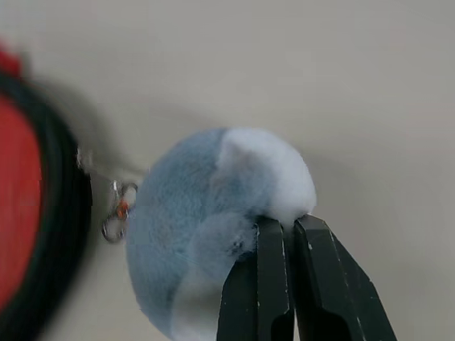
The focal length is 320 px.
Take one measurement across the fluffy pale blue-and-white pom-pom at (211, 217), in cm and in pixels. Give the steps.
Actual size ~ 6.8 cm
Endpoints: (143, 313), (271, 134)
Size in the image = sqrt((271 - 143)**2 + (313 - 134)**2) = 220 px
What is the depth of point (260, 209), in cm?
8.8
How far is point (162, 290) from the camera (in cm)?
9.0
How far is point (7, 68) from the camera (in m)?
0.183
